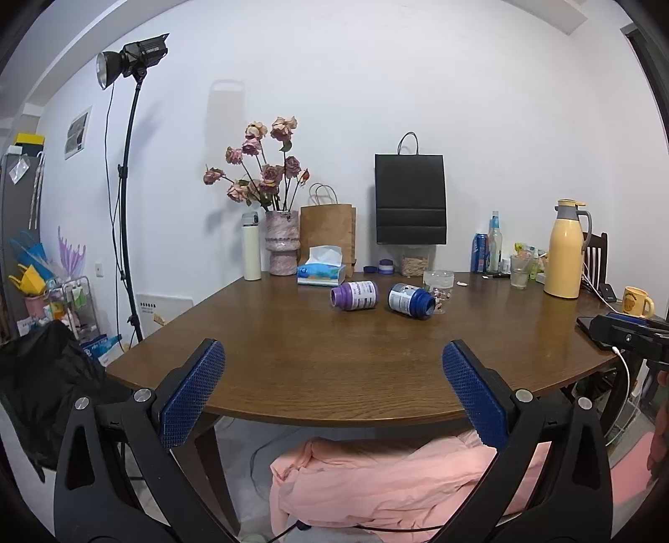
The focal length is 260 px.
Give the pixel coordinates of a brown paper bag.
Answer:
(328, 230)

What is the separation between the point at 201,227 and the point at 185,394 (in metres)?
1.118

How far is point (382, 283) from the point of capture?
2.710 ft

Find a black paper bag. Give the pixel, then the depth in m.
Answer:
(409, 199), 0.841 m

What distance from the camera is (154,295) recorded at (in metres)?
1.110

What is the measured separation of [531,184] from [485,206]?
31.1 centimetres

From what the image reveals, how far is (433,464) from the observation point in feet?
0.683

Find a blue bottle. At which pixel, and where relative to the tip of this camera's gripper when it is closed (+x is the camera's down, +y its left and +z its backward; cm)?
(411, 301), offset (3.6, -16.2, -37.5)

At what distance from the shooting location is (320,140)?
0.936 metres

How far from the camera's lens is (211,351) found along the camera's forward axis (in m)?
0.093

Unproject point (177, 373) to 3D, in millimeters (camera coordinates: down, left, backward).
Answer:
(38, 56, -75)

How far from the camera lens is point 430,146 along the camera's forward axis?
909 millimetres

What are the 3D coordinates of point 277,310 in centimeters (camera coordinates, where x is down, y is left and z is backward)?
(10.1, 12.7, -58.1)

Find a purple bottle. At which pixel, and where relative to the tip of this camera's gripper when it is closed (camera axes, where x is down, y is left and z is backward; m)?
[355,295], offset (0.027, -0.050, -0.423)

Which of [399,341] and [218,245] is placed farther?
[218,245]

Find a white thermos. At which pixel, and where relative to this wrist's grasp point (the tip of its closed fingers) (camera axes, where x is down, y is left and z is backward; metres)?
[252, 247], offset (-0.101, 0.269, -0.715)

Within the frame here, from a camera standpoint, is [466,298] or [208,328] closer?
[208,328]

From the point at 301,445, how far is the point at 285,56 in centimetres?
135.7

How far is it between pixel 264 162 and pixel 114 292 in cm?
119.9

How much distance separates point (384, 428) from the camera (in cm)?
36.5

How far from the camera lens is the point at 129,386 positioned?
24.9 cm

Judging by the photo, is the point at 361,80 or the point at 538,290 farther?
the point at 361,80

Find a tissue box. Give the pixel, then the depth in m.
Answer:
(321, 274), 0.781 m
